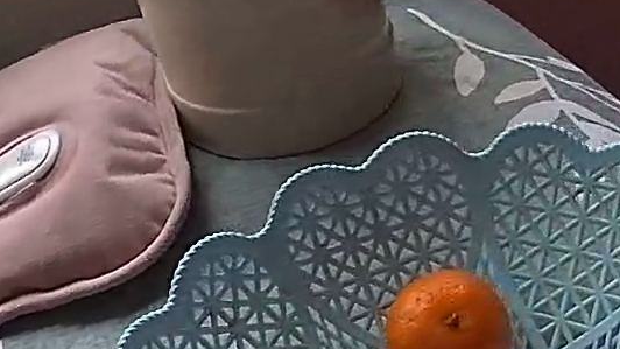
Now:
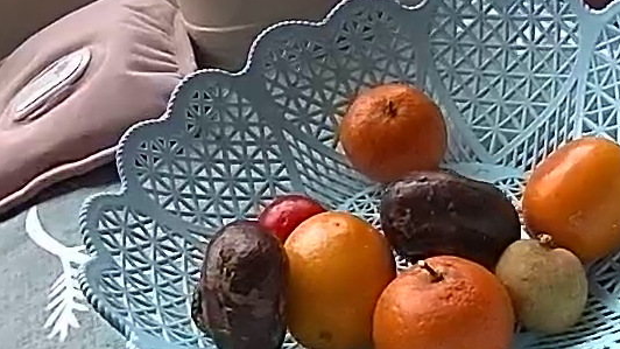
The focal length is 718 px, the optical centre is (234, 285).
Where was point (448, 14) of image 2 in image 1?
[516, 168]
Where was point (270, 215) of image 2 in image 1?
out of view
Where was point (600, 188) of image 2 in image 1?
out of view
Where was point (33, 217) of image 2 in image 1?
out of view
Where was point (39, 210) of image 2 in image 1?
out of view
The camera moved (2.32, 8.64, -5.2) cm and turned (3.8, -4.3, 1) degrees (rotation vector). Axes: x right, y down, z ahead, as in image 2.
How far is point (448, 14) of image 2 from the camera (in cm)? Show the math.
In image 1: (516, 168)
Lens distortion: too large to triangulate
Depth by eye ≈ 27.5 cm
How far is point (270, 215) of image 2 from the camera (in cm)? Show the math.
In image 1: out of view, so can't triangulate
Depth by eye ≈ 24.6 cm
